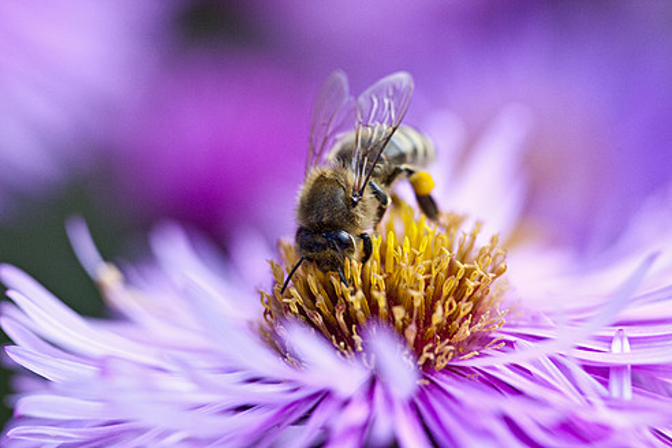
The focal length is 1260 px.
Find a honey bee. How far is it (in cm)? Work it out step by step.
Location: (355, 170)
Edges: (282, 292), (394, 74)
Span in the image = √((394 - 282)² + (292 - 74)²) = 245 px
Physical span ≈ 1.5 cm
Distance from the camera = focal length · physical span / span in the image = 1260 · 1.5 / 245 = 7.7 cm
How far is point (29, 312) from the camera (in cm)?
7.3
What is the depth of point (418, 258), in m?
0.077
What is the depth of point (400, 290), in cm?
7.6
